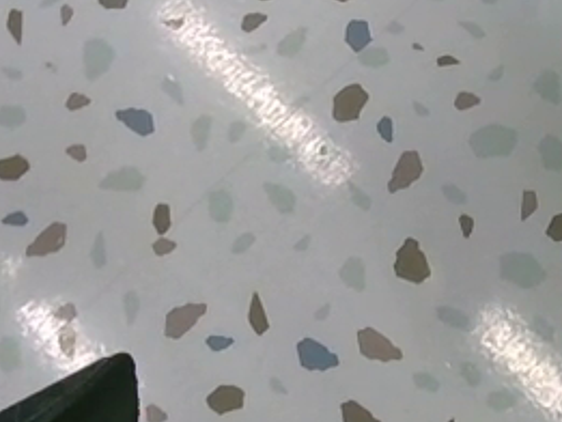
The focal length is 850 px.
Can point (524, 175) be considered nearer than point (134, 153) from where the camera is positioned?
Yes

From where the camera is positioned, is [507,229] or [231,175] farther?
[231,175]

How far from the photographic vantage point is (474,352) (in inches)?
13.61

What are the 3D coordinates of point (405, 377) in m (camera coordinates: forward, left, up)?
(0.348, -0.053, -0.070)

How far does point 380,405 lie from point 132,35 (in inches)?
8.07

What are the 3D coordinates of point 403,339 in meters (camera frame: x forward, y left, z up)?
(0.353, -0.052, -0.054)

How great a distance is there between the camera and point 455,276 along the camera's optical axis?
355mm

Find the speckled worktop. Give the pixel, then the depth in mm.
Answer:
(220,177), 385 mm

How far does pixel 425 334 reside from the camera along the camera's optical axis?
1.152 ft

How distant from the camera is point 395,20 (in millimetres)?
389

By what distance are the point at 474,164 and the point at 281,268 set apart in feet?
0.314

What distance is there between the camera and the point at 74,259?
15.26 inches

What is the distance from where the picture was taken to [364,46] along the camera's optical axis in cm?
38.9

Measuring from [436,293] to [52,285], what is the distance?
0.168 metres

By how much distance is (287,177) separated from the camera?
380mm

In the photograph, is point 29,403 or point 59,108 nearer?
point 29,403

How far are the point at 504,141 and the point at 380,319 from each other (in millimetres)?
96

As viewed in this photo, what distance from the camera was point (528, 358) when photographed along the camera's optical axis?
13.42 inches
